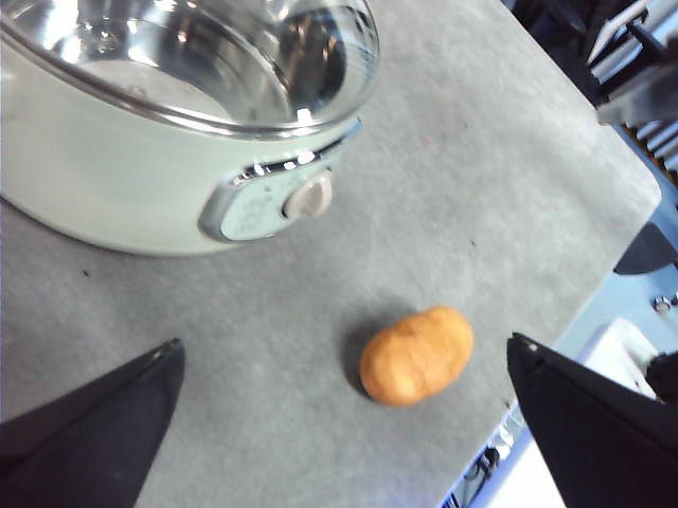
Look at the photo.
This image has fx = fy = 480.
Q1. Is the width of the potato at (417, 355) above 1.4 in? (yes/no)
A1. yes

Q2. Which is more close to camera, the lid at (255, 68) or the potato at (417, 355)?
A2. the potato

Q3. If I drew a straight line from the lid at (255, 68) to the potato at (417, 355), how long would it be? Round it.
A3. approx. 26 cm

